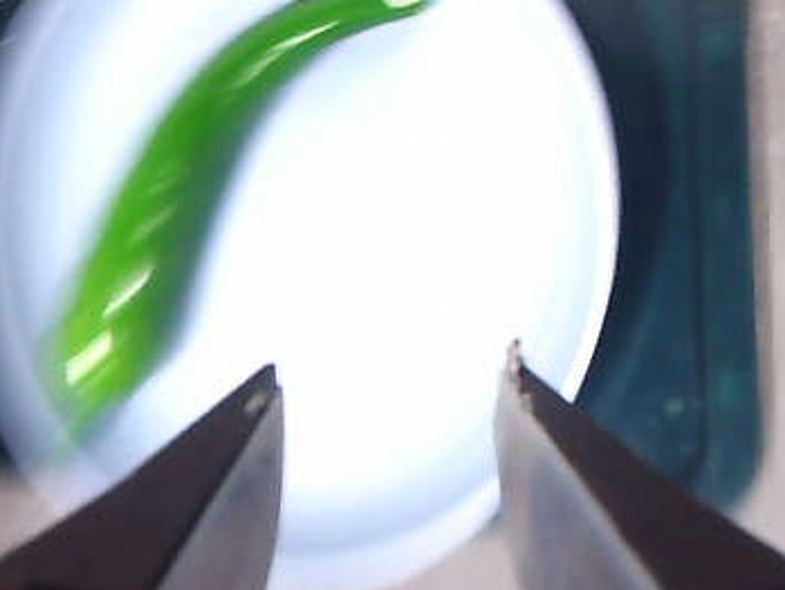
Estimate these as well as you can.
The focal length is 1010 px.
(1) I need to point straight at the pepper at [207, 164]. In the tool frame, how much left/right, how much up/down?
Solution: 5.3 cm left, 2.4 cm down
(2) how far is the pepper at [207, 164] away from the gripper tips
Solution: 17.7 cm
